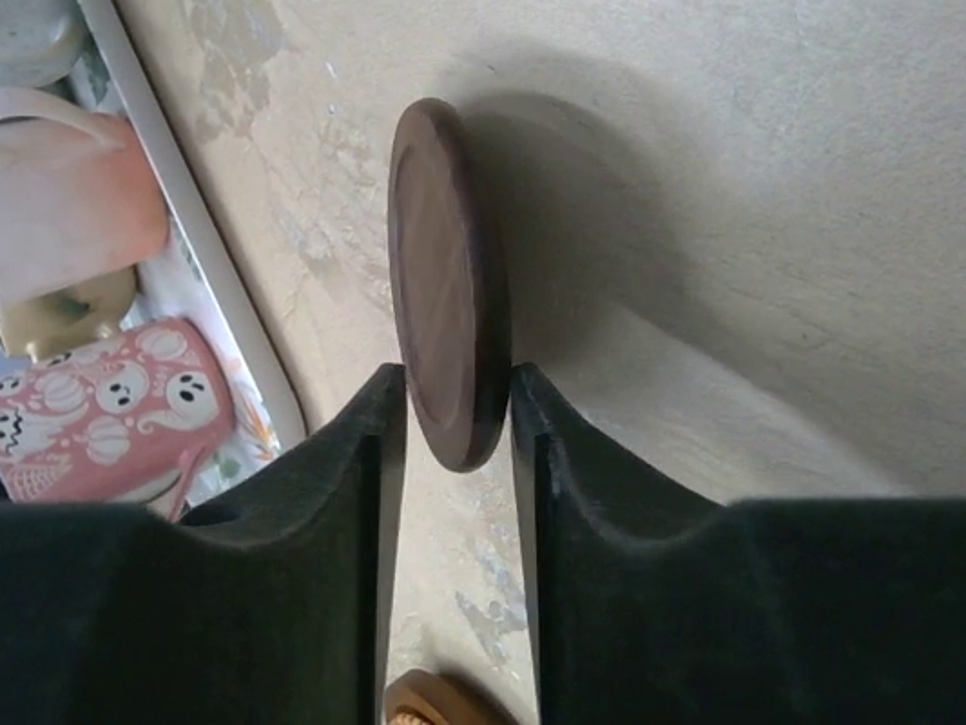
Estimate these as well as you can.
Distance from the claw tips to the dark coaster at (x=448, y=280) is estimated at 20 mm.
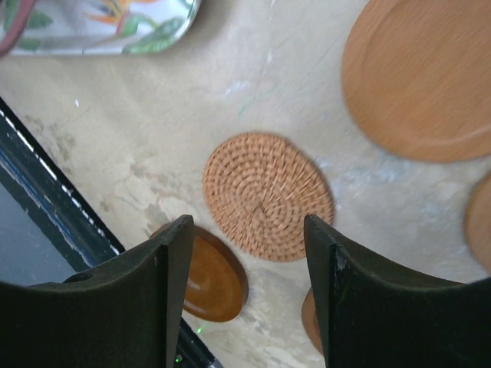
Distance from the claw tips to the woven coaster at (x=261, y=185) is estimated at 59 mm.
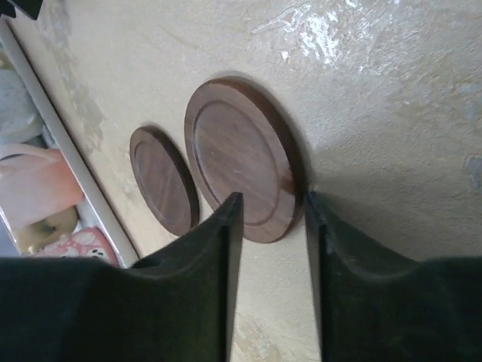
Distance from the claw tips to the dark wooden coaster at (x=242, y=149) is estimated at 32 mm.
